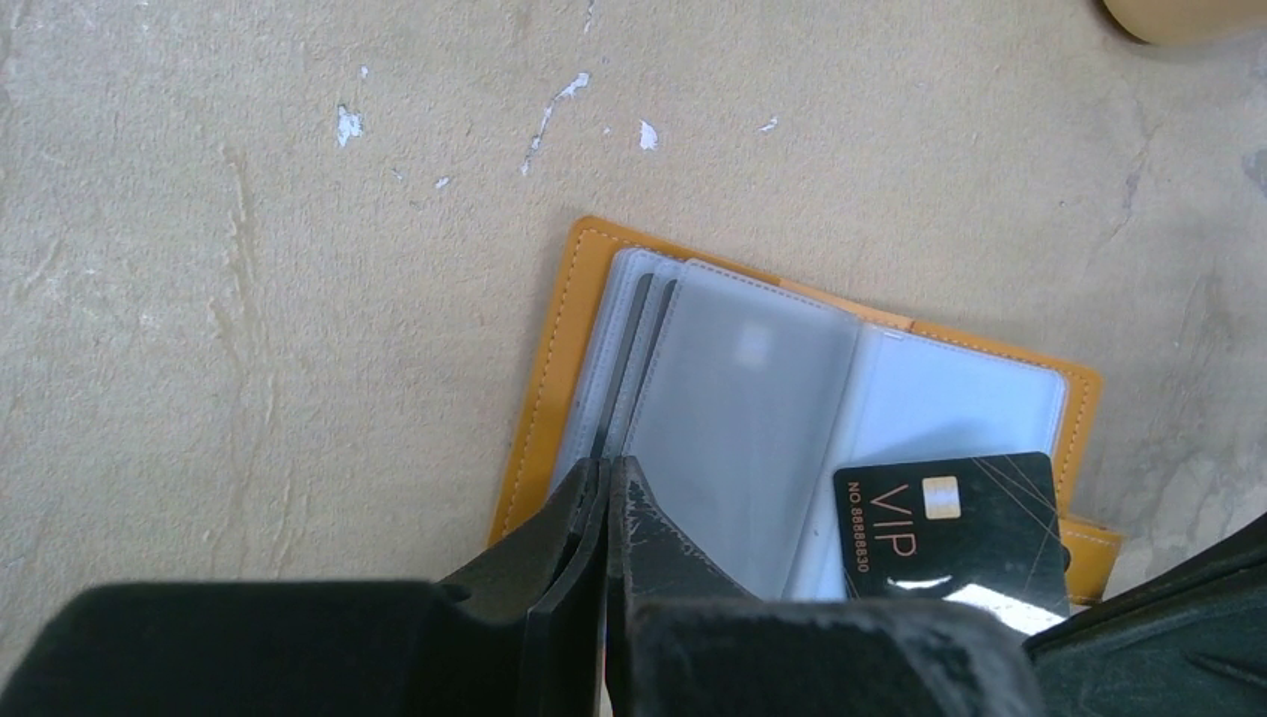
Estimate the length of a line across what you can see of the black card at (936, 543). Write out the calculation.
Real span ≈ 5.5 cm
Edges: (843, 552), (1059, 533)
Span in the image = √((1059 − 843)² + (552 − 533)²) = 217 px
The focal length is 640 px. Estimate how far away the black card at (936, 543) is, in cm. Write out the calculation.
Distance from the camera = focal length × real span ÷ span in the image = 640 × 5.5 ÷ 217 = 16.2 cm
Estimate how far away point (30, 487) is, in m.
0.125
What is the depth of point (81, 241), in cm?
12.5
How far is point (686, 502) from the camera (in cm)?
16.0
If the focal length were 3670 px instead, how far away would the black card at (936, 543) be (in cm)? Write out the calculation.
Distance from the camera = focal length × real span ÷ span in the image = 3670 × 5.5 ÷ 217 = 93.0 cm
